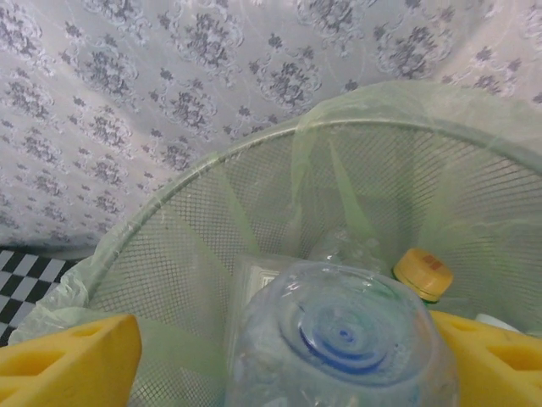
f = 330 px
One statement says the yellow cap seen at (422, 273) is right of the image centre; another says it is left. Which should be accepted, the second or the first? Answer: the first
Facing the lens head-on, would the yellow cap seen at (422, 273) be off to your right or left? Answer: left
